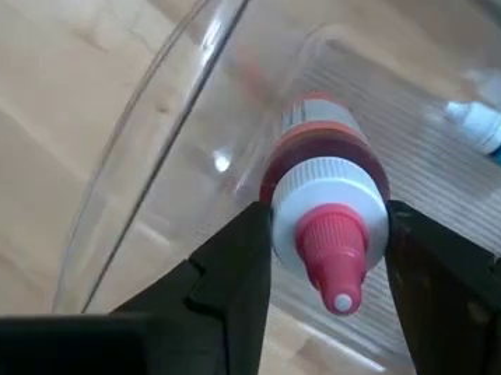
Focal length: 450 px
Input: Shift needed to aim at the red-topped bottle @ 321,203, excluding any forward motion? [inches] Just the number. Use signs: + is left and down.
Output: 0.1, -0.4
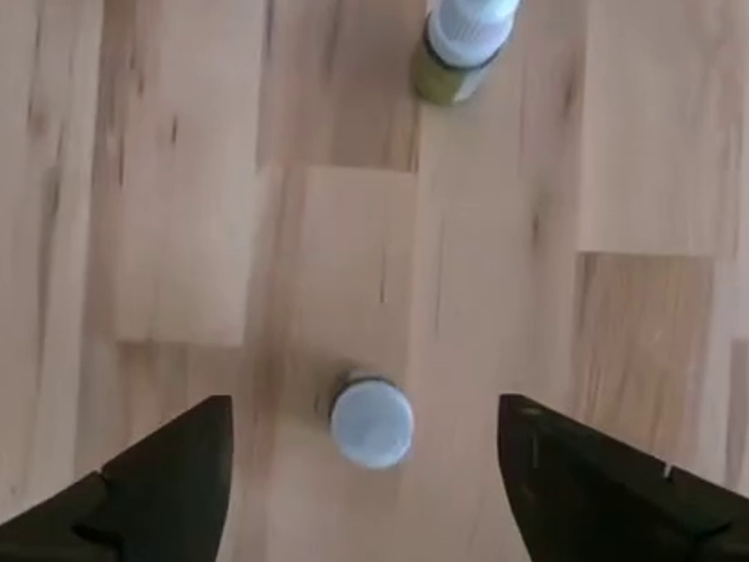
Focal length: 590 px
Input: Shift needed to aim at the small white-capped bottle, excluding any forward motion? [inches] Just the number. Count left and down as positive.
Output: -0.1, 0.3
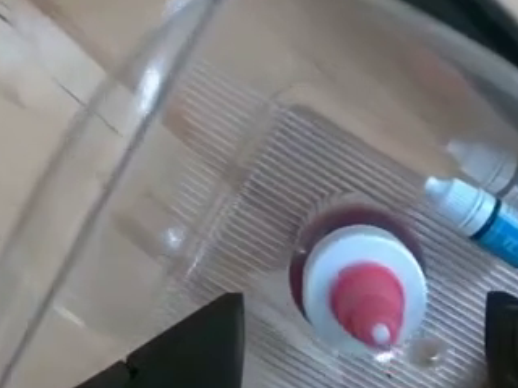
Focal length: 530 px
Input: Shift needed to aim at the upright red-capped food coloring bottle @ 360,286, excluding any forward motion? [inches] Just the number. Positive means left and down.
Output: 0.1, -0.3
